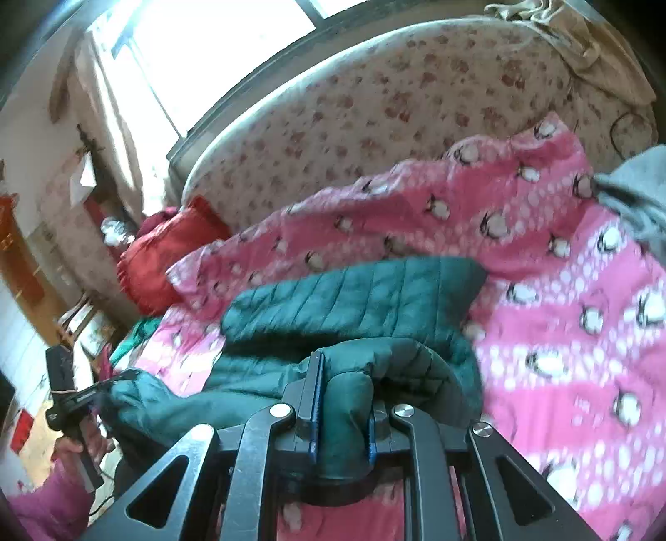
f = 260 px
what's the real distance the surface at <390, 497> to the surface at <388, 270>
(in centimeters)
Roughly 30.2 cm
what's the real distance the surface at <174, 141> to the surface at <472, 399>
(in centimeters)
Roughly 160.5 cm
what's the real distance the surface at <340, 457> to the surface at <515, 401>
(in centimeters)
Roughly 22.4 cm
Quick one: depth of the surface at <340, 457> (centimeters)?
Roughly 7.7 cm
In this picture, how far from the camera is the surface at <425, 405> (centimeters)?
Roughly 12.0 cm
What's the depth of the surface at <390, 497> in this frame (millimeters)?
Roughly 170 mm
